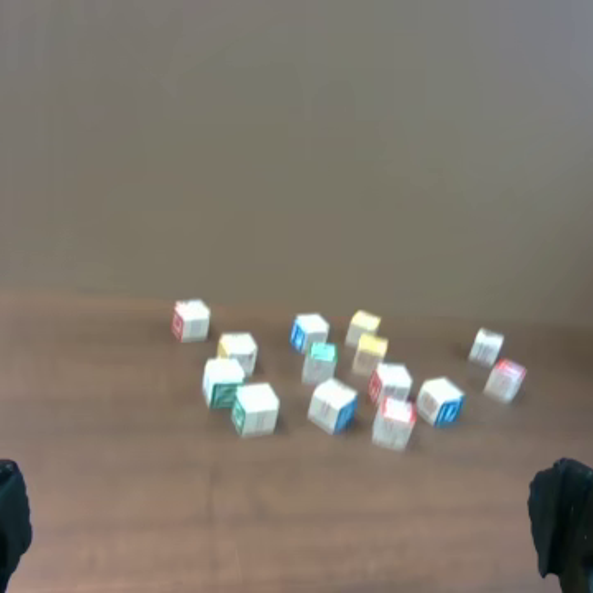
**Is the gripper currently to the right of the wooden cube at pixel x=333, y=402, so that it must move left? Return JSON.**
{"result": false}

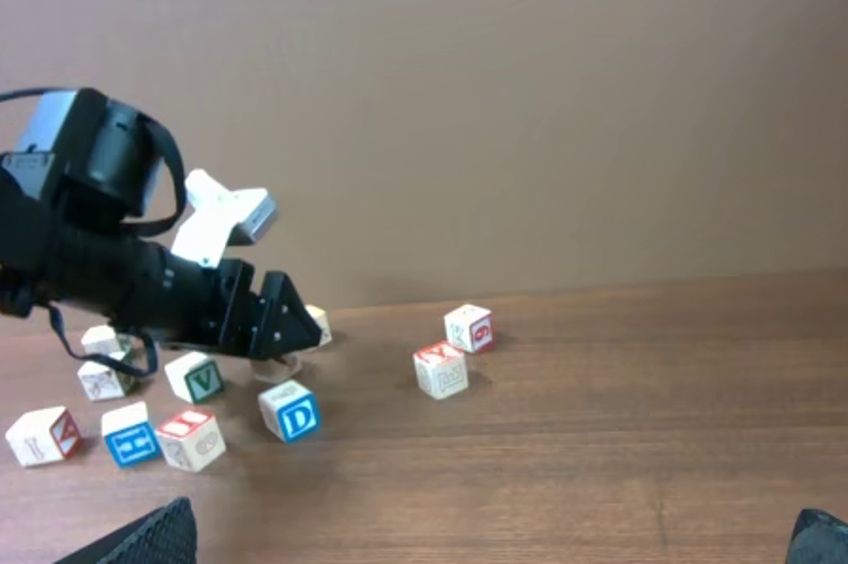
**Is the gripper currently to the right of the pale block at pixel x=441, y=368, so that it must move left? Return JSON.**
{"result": true}

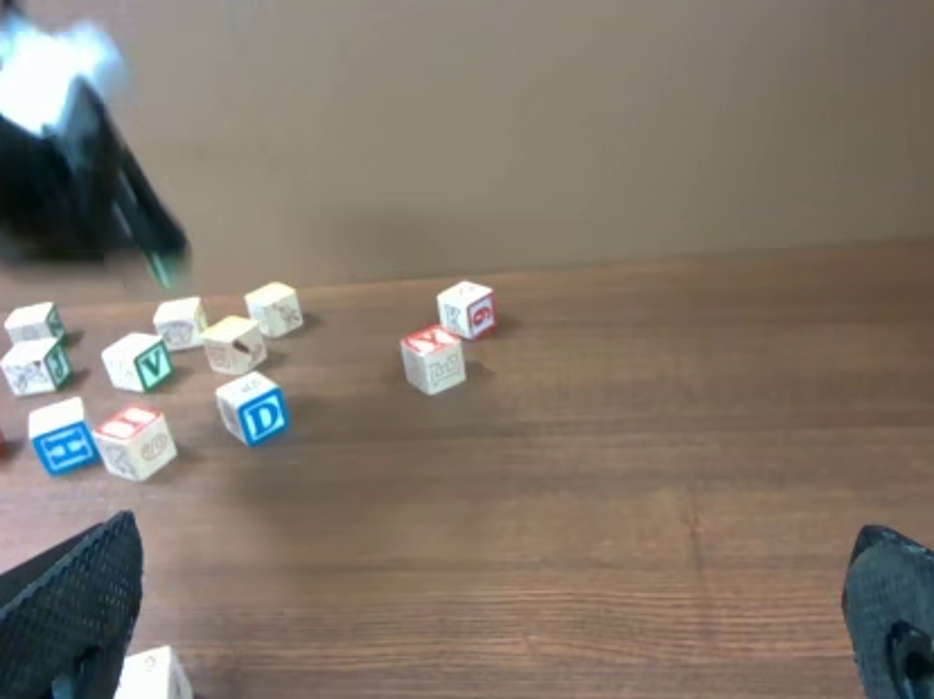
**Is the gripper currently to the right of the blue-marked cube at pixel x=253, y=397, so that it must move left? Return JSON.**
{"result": true}

